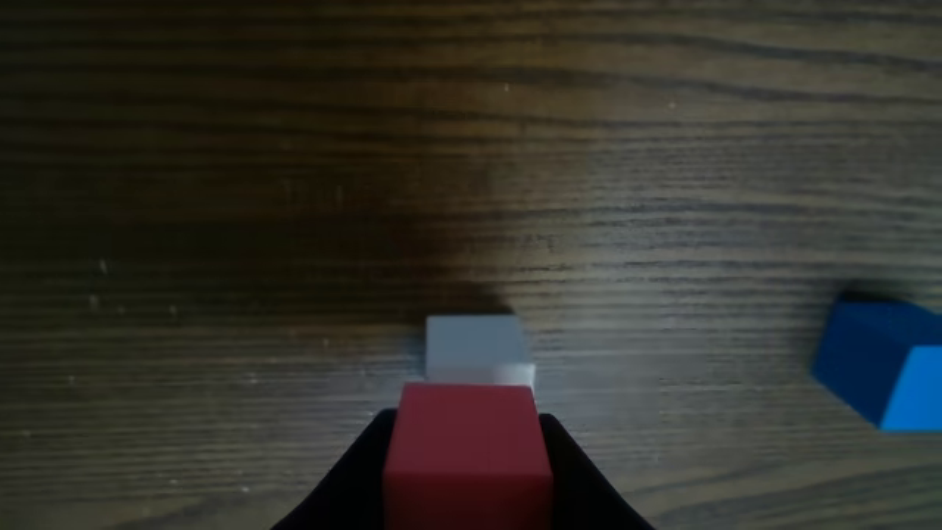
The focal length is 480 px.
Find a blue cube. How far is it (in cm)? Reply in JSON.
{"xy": [883, 362], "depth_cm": 12.4}
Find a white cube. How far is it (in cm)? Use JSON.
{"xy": [479, 351], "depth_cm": 11.6}
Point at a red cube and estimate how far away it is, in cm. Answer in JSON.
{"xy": [470, 442], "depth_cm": 8.0}
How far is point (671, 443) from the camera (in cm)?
15.5
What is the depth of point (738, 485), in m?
0.163
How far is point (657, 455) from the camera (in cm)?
15.7
